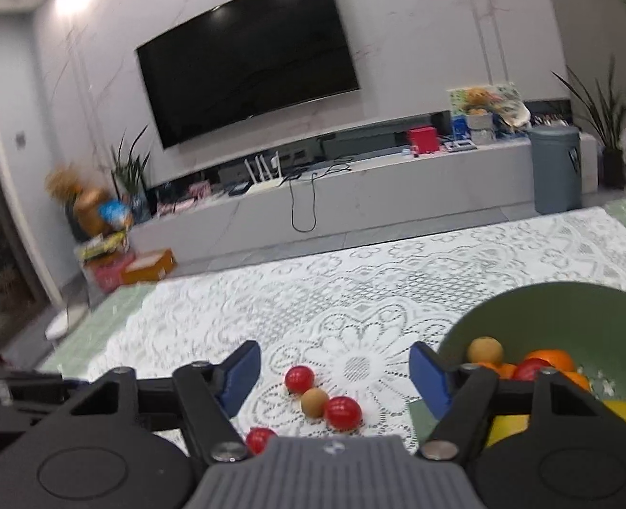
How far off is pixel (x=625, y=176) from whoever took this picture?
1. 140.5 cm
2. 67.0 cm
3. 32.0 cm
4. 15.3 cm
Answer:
1. 140.5 cm
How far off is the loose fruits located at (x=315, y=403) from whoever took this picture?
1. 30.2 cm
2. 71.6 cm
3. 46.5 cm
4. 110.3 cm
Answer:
1. 30.2 cm
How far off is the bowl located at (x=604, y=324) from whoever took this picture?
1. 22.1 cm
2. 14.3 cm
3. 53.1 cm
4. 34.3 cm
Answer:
1. 22.1 cm
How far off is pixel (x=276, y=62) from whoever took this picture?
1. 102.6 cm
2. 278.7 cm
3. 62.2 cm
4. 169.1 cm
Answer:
4. 169.1 cm
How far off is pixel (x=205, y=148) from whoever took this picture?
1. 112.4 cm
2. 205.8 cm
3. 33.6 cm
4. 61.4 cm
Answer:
2. 205.8 cm
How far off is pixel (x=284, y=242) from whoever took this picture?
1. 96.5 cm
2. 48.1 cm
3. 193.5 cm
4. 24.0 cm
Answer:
3. 193.5 cm
